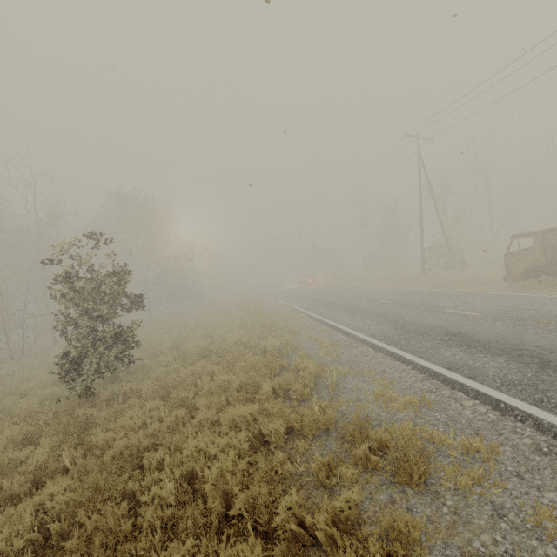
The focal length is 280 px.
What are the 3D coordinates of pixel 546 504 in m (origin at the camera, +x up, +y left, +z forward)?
(-2.38, -2.82, 2.93)

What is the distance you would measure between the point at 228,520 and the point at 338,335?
310 inches

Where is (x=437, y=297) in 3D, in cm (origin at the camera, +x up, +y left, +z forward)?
(-91, -770, 1350)

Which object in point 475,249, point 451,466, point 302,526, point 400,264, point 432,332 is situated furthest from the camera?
point 400,264

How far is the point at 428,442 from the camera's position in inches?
164

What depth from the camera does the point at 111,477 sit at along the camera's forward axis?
4.27 metres

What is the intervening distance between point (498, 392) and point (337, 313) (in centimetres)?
953

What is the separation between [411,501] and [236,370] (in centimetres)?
645

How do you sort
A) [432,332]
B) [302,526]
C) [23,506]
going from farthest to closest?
[432,332] → [23,506] → [302,526]

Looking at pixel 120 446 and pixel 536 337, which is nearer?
pixel 120 446

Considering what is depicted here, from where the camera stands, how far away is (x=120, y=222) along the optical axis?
1151 inches

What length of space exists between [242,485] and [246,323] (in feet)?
39.0

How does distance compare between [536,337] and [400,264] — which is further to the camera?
[400,264]

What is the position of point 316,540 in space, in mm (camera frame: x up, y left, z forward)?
(-2911, -420, 3090)

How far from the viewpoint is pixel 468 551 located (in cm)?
263

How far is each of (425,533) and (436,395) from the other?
296 centimetres

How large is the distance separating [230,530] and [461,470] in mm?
3034

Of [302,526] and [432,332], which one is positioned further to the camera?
[432,332]

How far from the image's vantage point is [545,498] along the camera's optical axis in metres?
3.00

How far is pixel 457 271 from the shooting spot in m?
21.8

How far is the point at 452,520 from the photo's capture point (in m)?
2.95

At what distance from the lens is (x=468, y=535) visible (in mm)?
2768

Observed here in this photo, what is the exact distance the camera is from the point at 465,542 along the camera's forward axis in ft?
8.89
